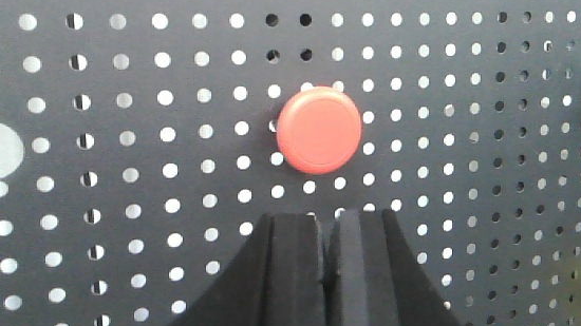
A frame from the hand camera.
In the real world, how wide is the round red plastic button at pixel column 318, row 129? Give it in cm. Answer: 3.9 centimeters
What's the z-distance of the round red plastic button at pixel column 318, row 129 from the camera? Give it in cm. Answer: 22.7 centimeters
